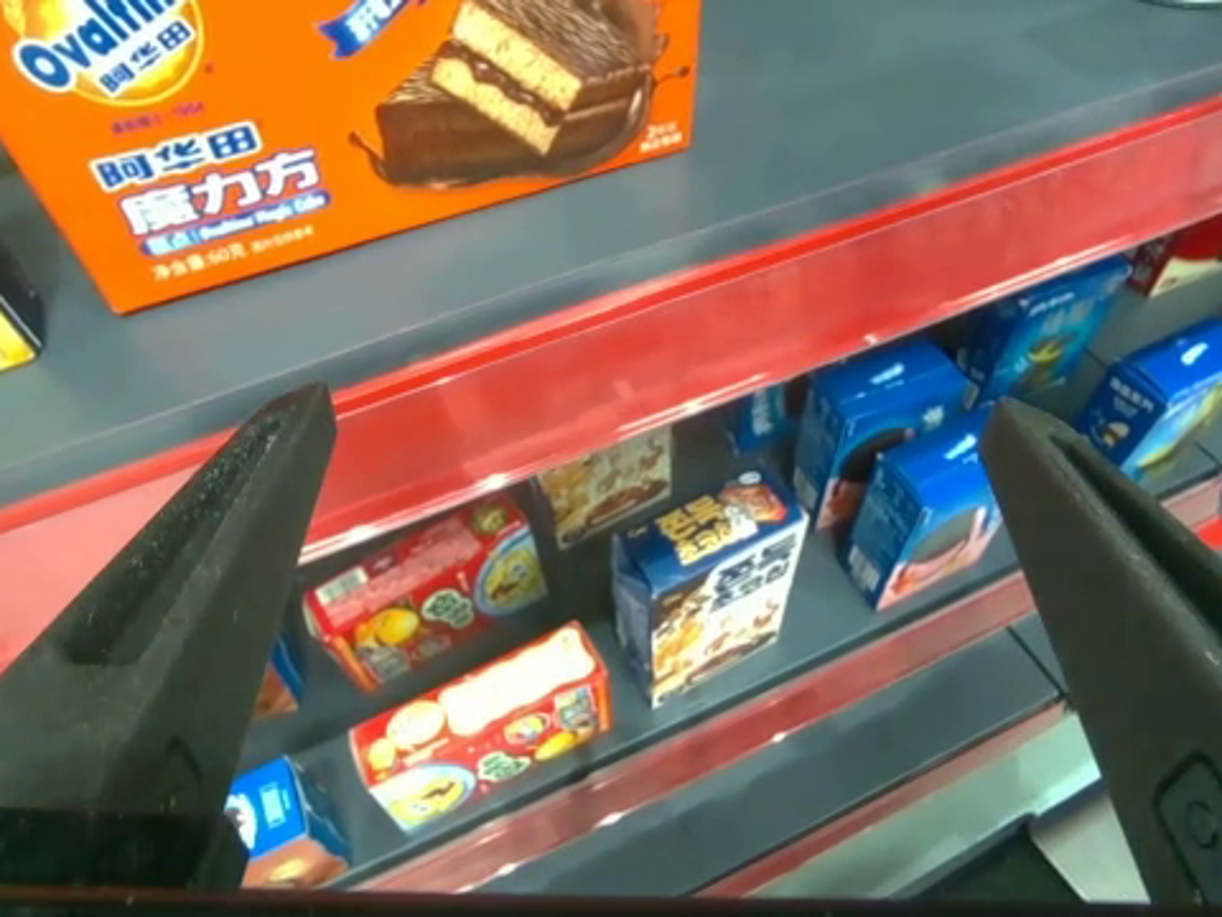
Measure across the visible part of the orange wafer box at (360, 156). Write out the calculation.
Actual span ≈ 15.9 cm
Opposite edges: (11, 156), (660, 156)
Apparent span = 660 - 11 = 649 px
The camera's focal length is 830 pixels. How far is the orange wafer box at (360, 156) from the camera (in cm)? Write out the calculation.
Distance from the camera = focal length · actual span / apparent span = 830 · 15.9 / 649 = 20.3 cm
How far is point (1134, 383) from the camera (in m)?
0.557
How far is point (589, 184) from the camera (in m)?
0.234
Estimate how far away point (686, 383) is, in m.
0.224
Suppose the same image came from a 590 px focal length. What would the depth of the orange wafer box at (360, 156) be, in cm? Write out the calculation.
Distance from the camera = focal length · actual span / apparent span = 590 · 15.9 / 649 = 14.5 cm
